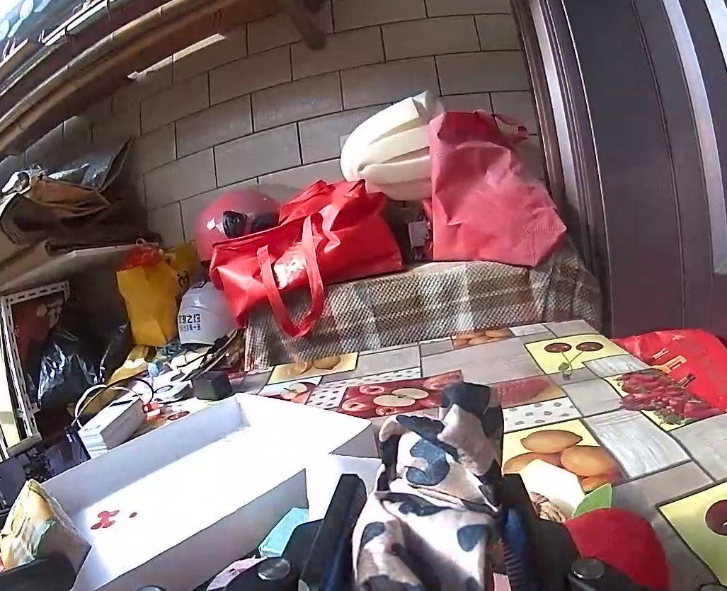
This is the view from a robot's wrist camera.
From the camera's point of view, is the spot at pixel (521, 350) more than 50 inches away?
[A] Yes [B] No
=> [B] No
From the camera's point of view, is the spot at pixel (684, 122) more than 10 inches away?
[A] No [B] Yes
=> [B] Yes
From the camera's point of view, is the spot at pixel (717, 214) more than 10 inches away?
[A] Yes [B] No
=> [A] Yes
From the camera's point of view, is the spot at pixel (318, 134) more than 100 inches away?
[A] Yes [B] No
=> [B] No
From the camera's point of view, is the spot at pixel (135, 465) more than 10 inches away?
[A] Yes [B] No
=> [A] Yes
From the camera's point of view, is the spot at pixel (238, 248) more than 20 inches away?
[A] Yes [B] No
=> [A] Yes
